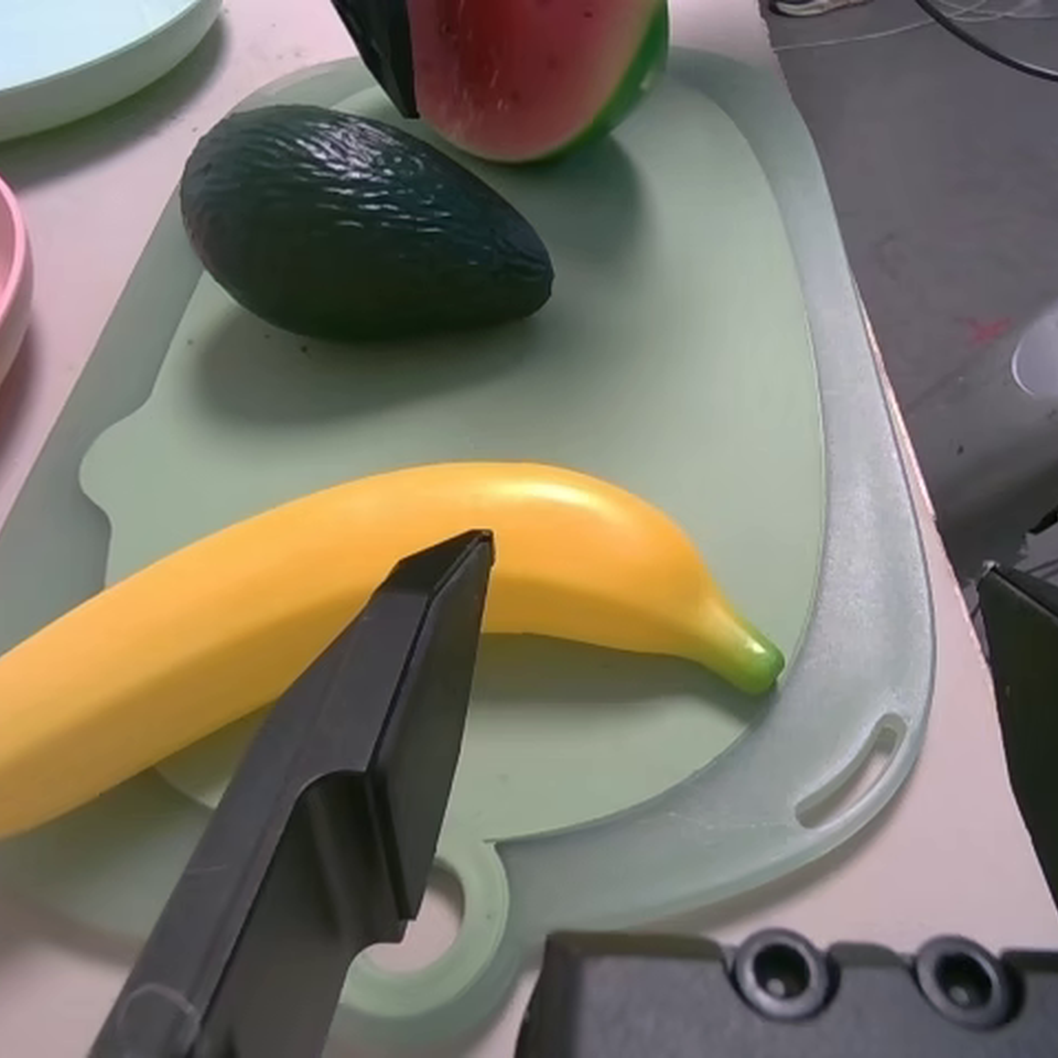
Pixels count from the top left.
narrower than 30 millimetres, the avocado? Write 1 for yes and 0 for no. 0
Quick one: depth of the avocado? ~218 millimetres
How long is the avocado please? ~98 millimetres
